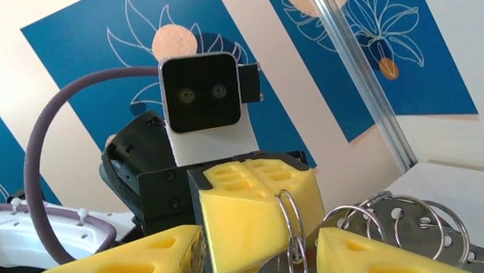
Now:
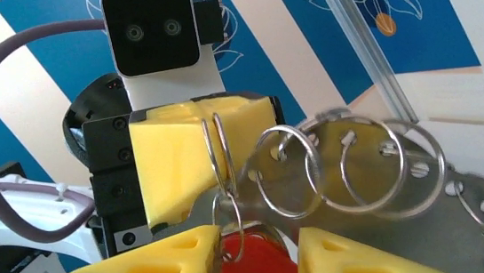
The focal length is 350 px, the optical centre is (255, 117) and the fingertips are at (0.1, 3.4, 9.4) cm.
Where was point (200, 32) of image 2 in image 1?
[241, 95]
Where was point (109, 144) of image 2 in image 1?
[161, 194]
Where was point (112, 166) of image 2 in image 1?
[162, 214]
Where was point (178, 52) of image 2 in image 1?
[223, 113]
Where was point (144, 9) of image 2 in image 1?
[196, 75]
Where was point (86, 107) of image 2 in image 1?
[127, 142]
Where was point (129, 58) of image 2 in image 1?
[180, 117]
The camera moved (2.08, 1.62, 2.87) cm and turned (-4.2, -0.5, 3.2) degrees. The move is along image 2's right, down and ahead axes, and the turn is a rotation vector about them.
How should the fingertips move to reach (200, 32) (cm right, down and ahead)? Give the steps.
In image 1: (241, 95)
Lens distortion: small
Without the rotation = (241, 95) rotated by (4.2, 0.5, -3.2) degrees = (242, 70)
Disparity in x = 242 - 200 = 42 px
Pixels from centre = 242 - 255 = -13 px
Depth = (focal length * move right - pixels from centre * move ahead) / disparity = (350 * 2.08 - (-13) * 2.87) / 42 = (728 - (-37.31)) / 42 = 765.31 / 42 = 18.2 cm
Right of the camera = (x - centre x) * depth / focal length = (200 - 255) * 18.2 / 350 = -2.9 cm
Down from the camera = (y - centre y) * depth / focal length = (32 - 117) * 18.2 / 350 = -4.4 cm
From the fingertips = (right, down, depth) - fingertips = (-2.9, -4.4, 18.2) - (0.1, 3.4, 9.4) = (-3.0, -7.8, 8.8) cm
Between the fingers? no
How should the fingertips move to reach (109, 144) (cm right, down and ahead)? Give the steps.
In image 1: (161, 194)
Lens distortion: small
Without the rotation = (161, 194) rotated by (4.2, 0.5, -3.2) degrees = (169, 172)
Disparity in x = 169 - 109 = 60 px
Pixels from centre = 169 - 255 = -86 px
Depth = (focal length * move right - pixels from centre * move ahead) / disparity = (350 * 2.08 - (-86) * 2.87) / 60 = (728 - (-246.82)) / 60 = 974.82 / 60 = 16.2 cm
Right of the camera = (x - centre x) * depth / focal length = (109 - 255) * 16.2 / 350 = -6.8 cm
Down from the camera = (y - centre y) * depth / focal length = (144 - 117) * 16.2 / 350 = 1.2 cm
From the fingertips = (right, down, depth) - fingertips = (-6.8, 1.2, 16.2) - (0.1, 3.4, 9.4) = (-6.9, -2.2, 6.8) cm
Between the fingers? no
